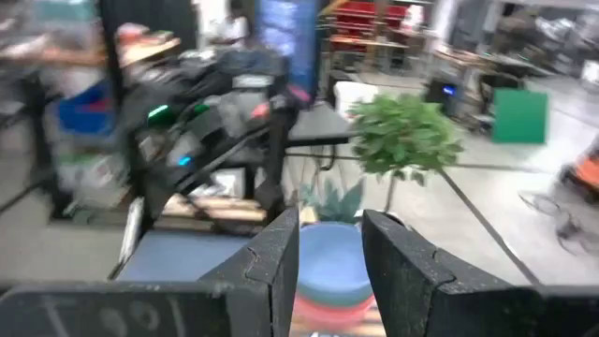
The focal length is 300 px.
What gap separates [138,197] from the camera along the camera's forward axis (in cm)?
84.0

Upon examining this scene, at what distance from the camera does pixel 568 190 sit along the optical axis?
299.1 cm

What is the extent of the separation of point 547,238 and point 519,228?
0.618 ft

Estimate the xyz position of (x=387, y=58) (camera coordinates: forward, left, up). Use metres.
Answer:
(4.939, -1.411, 1.834)

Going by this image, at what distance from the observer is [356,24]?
477.0 centimetres

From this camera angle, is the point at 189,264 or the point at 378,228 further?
the point at 189,264

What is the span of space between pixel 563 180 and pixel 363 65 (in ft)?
10.324

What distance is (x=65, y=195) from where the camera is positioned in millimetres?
949

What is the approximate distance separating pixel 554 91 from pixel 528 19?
41.28 inches

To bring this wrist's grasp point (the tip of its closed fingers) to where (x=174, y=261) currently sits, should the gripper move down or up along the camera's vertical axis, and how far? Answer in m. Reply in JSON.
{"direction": "down", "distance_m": 0.234}

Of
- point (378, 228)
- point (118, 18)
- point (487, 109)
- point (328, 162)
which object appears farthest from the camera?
point (487, 109)

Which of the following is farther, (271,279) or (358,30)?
(358,30)

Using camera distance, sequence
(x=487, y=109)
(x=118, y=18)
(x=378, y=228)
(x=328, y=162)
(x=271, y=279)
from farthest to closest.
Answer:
1. (x=487, y=109)
2. (x=328, y=162)
3. (x=118, y=18)
4. (x=378, y=228)
5. (x=271, y=279)

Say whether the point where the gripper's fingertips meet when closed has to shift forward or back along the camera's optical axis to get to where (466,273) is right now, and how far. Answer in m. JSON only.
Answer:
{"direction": "back", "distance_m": 0.048}

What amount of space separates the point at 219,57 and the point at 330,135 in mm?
848

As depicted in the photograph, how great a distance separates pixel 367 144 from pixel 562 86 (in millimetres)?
4977

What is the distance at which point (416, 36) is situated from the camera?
185.94 inches

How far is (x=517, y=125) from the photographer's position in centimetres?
369.1

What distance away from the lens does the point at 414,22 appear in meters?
4.693

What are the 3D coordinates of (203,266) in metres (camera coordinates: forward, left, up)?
(0.838, 0.270, -0.263)

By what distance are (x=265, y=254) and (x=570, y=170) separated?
3.975 metres

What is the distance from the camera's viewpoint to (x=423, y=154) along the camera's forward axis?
65.8 cm

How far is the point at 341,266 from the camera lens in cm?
49.7

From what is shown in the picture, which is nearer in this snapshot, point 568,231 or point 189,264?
point 189,264

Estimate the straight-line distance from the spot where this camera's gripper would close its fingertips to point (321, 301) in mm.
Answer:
367

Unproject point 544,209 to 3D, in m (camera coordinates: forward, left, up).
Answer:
(2.654, -2.144, -0.337)

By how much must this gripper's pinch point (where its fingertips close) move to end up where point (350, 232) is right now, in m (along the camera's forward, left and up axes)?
(0.416, -0.074, -0.088)
